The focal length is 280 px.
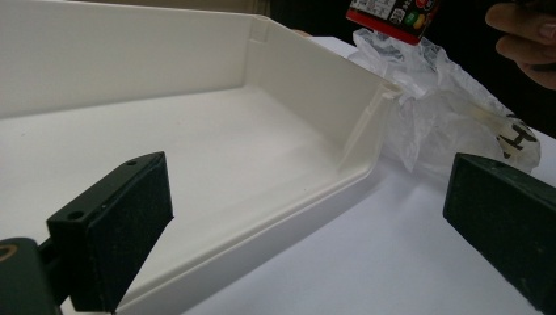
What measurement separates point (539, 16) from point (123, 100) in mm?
346

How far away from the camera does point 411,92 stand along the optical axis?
13.34 inches

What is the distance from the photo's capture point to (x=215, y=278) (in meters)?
0.155

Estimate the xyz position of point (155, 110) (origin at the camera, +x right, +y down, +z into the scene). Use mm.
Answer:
(-114, -43, 266)

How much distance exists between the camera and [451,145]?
25.3 centimetres

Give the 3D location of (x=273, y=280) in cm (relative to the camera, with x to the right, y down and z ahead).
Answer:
(-0.2, 7.1, 16.4)

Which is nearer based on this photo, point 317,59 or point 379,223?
point 379,223

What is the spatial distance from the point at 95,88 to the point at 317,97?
203 mm

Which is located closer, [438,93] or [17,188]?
[17,188]

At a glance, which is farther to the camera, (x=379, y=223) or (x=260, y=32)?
(x=260, y=32)

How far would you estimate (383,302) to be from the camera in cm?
16.7

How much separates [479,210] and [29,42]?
0.927ft

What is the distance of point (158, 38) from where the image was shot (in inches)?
10.16

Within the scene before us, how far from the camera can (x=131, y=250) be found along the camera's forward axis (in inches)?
2.88

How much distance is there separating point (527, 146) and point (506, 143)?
2.3 cm

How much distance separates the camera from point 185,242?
16.7 centimetres

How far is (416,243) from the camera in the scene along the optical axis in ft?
0.688

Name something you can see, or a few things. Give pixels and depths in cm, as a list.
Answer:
- wrap [437,108]: 24.4 cm
